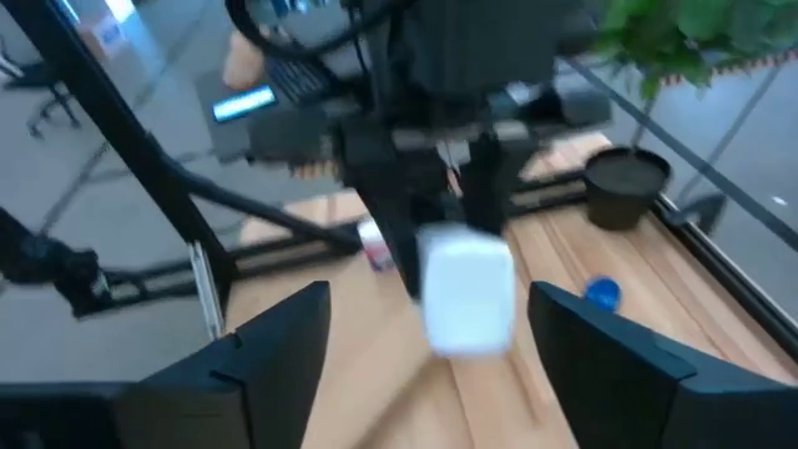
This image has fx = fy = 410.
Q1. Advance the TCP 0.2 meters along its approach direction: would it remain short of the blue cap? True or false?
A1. True

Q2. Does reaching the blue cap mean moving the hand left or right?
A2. right

